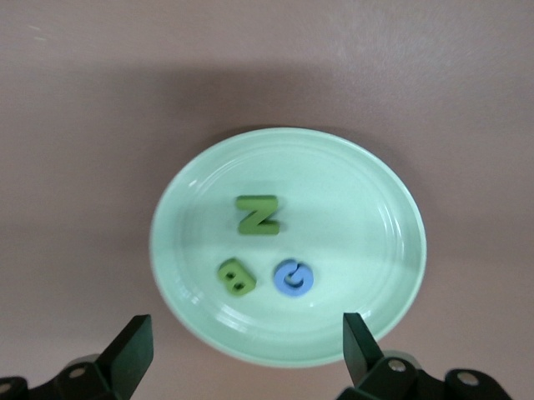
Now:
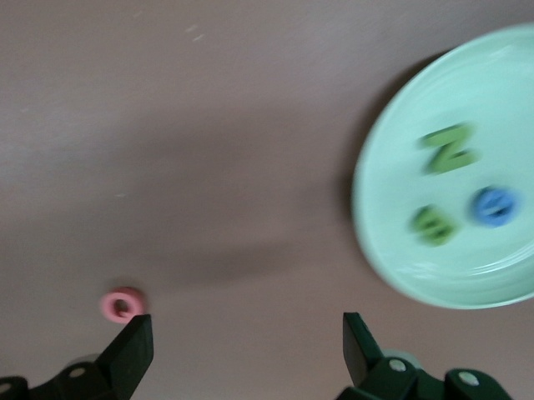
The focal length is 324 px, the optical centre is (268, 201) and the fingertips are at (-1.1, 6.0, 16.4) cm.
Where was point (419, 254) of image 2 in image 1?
[216, 299]
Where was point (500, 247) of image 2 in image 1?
[293, 314]
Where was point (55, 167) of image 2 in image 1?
out of view
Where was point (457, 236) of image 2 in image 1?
[253, 293]
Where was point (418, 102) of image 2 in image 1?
[233, 163]
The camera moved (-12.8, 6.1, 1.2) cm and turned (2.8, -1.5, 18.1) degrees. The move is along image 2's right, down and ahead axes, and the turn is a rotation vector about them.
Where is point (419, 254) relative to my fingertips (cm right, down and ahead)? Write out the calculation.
Match in image 1: (216, 299)
Lens distortion: small
Corrected for the turn = (216, 299) rotated by (-2.8, 1.5, -18.1) degrees = (260, 326)
Shift in x = 260 − 419 = -159 px
Pixels from centre = 260 − 268 = -8 px
Depth = (focal length × move right − pixels from centre × move ahead) / shift = (324 × (-12.8) − (-8) × 1.2) / (-159) = (-4147.2 − (-9.6)) / (-159) = -4137.6 / (-159) = 26.0 cm
Right of the camera = (x − centre x) × depth / focal length = (419 − 268) × 26.0 / 324 = 12.1 cm
Down from the camera = (y − centre y) × depth / focal length = (254 − 201) × 26.0 / 324 = 4.3 cm
From the fingertips = (right, down, depth) − fingertips = (12.1, 4.3, 26.0) − (-1.1, 6.0, 16.4) = (13.2, -1.7, 9.6) cm
Would the fingertips close on that exact spot? no
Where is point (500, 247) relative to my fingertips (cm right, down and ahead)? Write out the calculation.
Match in image 1: (293, 314)
Lens distortion: small
Corrected for the turn = (293, 314) rotated by (-2.8, 1.5, -18.1) degrees = (339, 317)
Shift in x = 339 − 500 = -161 px
Pixels from centre = 339 − 268 = 71 px
Depth = (focal length × move right − pixels from centre × move ahead) / shift = (324 × (-12.8) − 71 × 1.2) / (-161) = (-4147.2 − 85.2) / (-161) = -4232.4 / (-161) = 26.3 cm
Right of the camera ≈ 19.0 cm
Down from the camera ≈ 3.8 cm
From the fingertips = (right, down, depth) − fingertips = (19.0, 3.8, 26.3) − (-1.1, 6.0, 16.4) = (20.1, -2.2, 9.9) cm
Would the fingertips close on that exact spot? no
